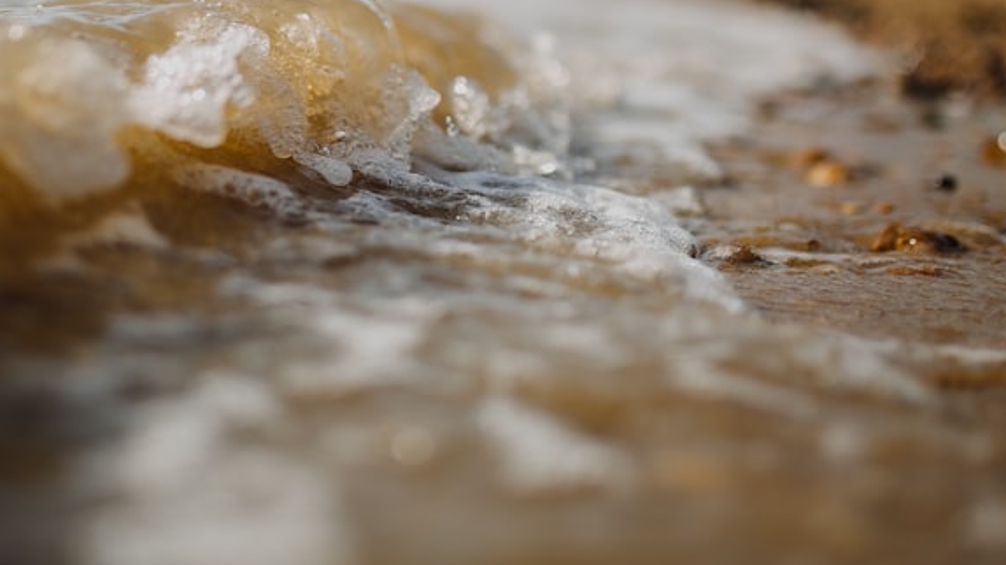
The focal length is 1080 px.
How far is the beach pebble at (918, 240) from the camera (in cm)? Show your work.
Edges: (870, 244), (965, 246)
True span ≈ 24.3 cm
Span in the image = sqrt((965 - 870)^2 + (246 - 244)^2) = 95 px
Distance = focal length * true span / span in the image = 1080 * 24.3 / 95 = 276.3 cm
